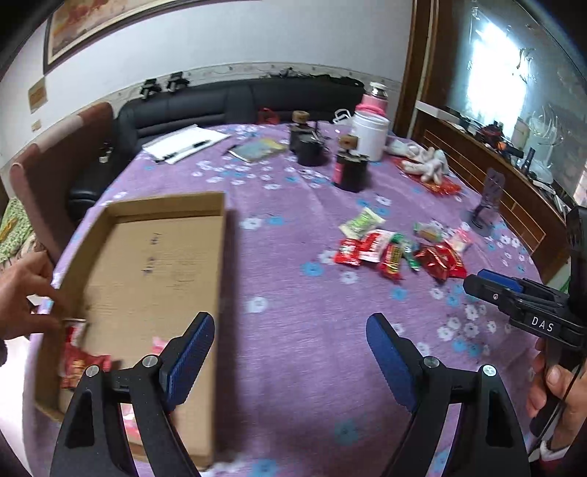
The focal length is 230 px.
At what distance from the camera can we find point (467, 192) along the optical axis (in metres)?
0.40

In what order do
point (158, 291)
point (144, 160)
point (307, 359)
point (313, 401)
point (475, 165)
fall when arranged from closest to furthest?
point (313, 401) → point (307, 359) → point (158, 291) → point (144, 160) → point (475, 165)

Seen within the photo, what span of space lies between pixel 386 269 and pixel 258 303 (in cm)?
14.4

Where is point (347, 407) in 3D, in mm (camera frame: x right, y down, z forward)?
(48, 128, 151)

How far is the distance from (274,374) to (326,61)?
1.83 metres

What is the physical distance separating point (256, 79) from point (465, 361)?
5.461ft

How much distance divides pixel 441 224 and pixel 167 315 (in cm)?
42.7

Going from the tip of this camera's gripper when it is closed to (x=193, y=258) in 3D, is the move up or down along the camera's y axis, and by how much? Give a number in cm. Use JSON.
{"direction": "up", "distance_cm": 2.8}

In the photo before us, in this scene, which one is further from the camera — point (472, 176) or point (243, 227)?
point (472, 176)

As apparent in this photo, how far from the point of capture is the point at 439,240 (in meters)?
0.28

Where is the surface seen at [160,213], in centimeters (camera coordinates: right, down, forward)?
(-18.7, -5.7, 28.4)

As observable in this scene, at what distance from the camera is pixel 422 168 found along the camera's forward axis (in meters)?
0.42

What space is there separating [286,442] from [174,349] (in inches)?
5.01

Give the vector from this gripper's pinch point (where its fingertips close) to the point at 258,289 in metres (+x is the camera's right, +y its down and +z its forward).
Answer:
(-0.032, 0.003, 0.098)

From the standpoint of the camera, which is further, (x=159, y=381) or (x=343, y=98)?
(x=343, y=98)

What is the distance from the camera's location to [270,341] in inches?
7.52

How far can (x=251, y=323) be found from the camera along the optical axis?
202mm

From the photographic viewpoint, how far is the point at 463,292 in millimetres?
234

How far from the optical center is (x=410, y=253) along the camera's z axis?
10.22 inches

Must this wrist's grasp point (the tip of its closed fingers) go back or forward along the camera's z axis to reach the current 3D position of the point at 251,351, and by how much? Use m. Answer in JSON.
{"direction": "forward", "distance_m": 0.052}

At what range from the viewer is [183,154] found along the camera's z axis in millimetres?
449

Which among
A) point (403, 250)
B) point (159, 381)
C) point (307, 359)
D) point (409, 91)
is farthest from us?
point (409, 91)

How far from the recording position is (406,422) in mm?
135

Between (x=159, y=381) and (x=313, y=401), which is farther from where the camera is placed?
(x=313, y=401)

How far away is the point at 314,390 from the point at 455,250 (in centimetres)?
27.1

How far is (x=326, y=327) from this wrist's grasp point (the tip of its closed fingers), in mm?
89

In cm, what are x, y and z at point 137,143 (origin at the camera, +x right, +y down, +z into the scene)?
(-99.3, -70.9, 108.5)
